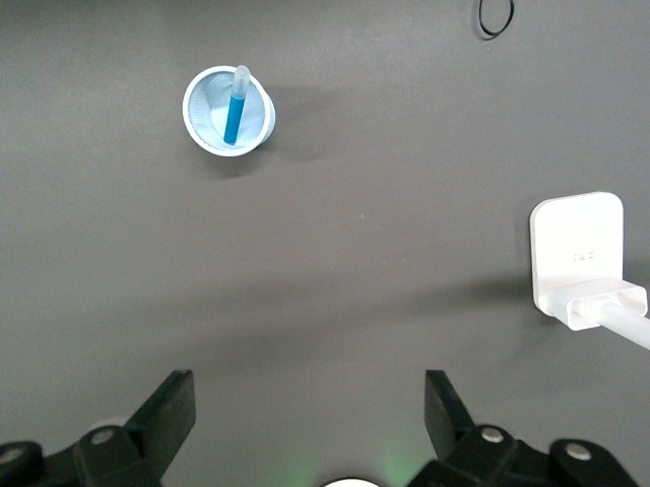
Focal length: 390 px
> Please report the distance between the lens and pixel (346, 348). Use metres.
0.578 m
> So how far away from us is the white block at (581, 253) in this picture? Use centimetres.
53.3 cm
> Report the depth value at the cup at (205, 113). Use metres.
0.472 m
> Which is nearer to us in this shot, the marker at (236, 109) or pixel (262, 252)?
The marker at (236, 109)
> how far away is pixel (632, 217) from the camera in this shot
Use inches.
21.1 in
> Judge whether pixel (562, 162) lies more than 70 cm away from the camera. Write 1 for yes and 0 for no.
0
